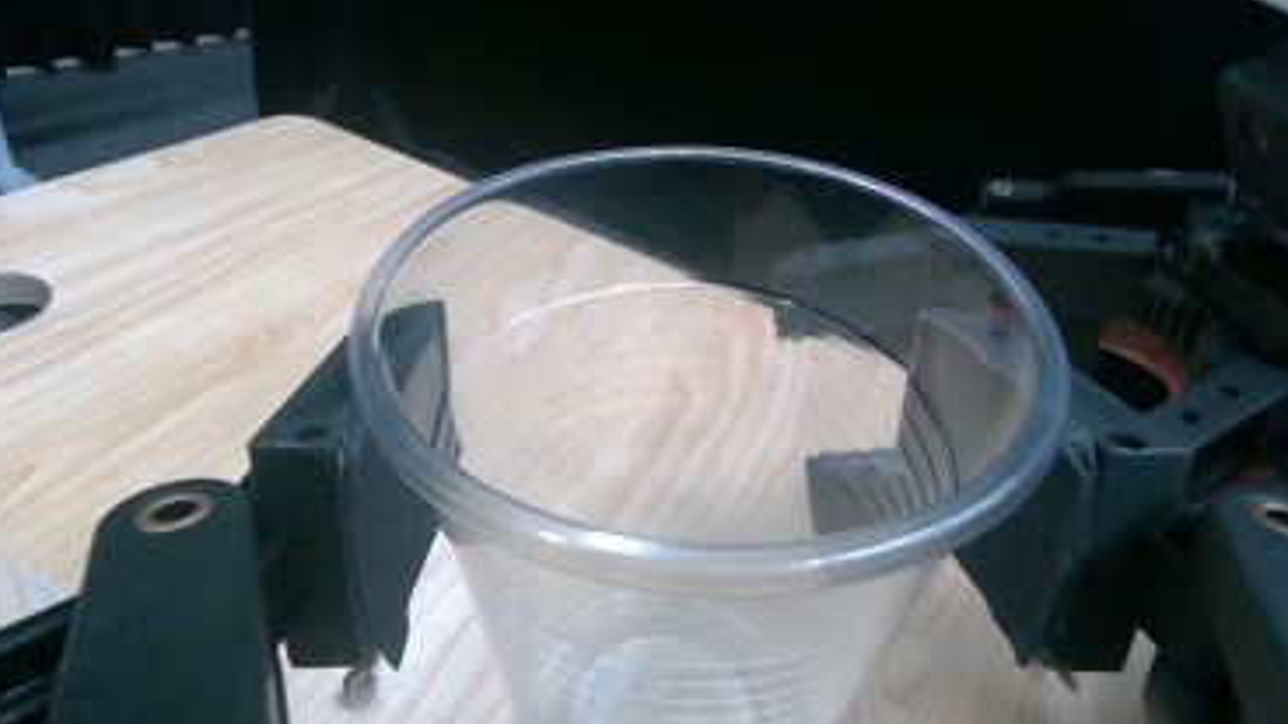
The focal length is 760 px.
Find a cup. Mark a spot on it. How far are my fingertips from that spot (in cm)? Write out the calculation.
Where the fingertips would meet: pixel (674, 386), depth ≈ 11.4 cm
Cup: pixel (708, 362), depth ≈ 13.1 cm
Forward = object depth - fingertip depth = 13.1 - 11.4 = 1.7 cm
Right of the fingertips ≈ 0.8 cm
Down from the fingertips ≈ -0.3 cm
Straight-line distance = √(forward² + right² + down²) = √(1.7² + 0.8² + (-0.3)²) = 1.9 cm
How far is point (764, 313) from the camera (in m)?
0.122
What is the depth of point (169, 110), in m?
1.860
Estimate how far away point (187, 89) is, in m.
1.979
